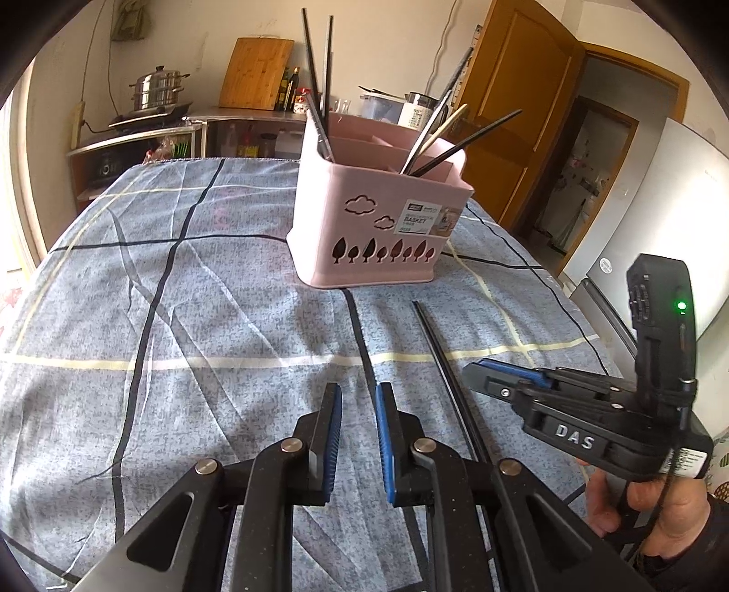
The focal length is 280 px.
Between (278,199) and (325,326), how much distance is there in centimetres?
22.5

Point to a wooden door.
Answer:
(530, 87)

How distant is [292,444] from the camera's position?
0.258 ft

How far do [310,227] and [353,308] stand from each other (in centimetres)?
7.6

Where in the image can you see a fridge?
(656,227)

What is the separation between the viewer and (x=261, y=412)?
0.494 feet

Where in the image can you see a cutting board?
(255, 73)

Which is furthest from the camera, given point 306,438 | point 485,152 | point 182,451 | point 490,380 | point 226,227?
point 485,152

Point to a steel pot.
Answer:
[157,91]

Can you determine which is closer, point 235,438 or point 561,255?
point 235,438

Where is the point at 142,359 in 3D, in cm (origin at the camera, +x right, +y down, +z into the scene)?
(-14.8, 2.7, 14.6)

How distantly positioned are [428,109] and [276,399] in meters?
1.313

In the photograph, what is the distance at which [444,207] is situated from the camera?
0.747ft

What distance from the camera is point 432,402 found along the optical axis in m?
0.186

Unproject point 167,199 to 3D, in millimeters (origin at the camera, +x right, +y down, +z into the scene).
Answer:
(-264, -163, 289)

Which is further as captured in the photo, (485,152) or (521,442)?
(485,152)

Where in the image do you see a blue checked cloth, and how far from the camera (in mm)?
[182, 296], 190 mm

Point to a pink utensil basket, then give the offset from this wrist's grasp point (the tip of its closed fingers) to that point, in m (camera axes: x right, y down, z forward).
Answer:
(377, 227), offset (0.014, -0.111, 0.093)

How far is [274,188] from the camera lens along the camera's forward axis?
365 millimetres

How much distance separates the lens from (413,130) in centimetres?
24.7

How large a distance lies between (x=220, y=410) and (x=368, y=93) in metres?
1.478

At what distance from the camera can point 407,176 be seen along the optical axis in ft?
0.626

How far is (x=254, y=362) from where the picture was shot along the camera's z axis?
0.563 feet
